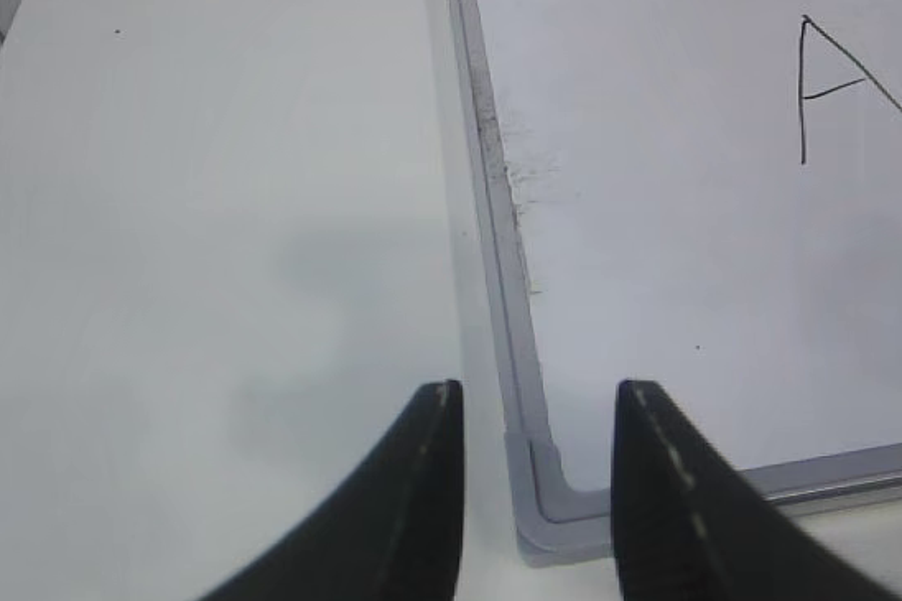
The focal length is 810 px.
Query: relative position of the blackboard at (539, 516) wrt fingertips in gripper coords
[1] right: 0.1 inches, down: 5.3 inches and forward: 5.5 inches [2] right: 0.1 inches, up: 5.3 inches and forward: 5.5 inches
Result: 1
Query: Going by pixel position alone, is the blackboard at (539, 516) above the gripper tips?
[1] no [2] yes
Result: 1
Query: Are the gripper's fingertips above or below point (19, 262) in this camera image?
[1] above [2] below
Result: 2
